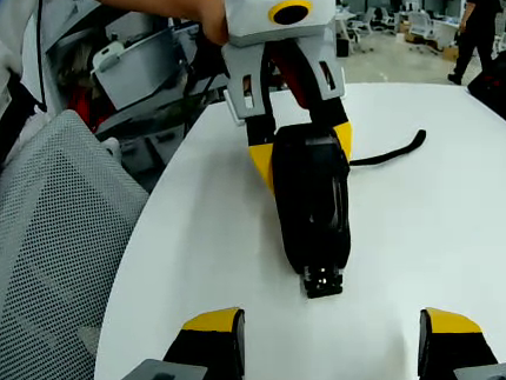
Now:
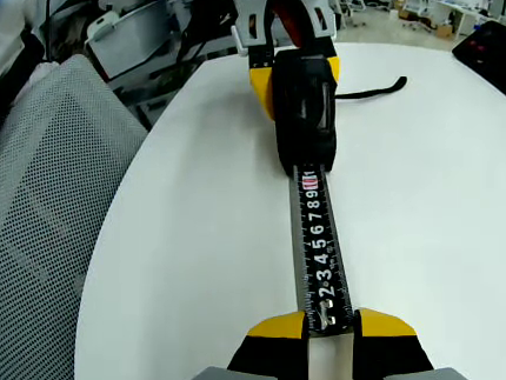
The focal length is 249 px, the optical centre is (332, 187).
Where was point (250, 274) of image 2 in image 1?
[263, 377]
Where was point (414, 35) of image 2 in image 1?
[422, 59]
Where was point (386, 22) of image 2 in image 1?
[393, 47]
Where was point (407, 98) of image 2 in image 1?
[426, 154]
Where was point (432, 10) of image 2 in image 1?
[437, 31]
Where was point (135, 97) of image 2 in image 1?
[144, 129]
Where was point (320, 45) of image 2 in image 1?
[328, 111]
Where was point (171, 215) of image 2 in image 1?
[177, 304]
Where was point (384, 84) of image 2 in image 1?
[401, 141]
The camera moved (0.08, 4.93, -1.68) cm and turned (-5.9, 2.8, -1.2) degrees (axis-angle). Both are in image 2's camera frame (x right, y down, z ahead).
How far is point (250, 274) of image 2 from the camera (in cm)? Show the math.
Match in image 1: (263, 377)
Lens distortion: too large to triangulate
Depth ~ 14.1 cm
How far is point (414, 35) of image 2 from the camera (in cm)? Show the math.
Match in image 1: (422, 59)
Lens distortion: too large to triangulate
Depth ~ 293.8 cm
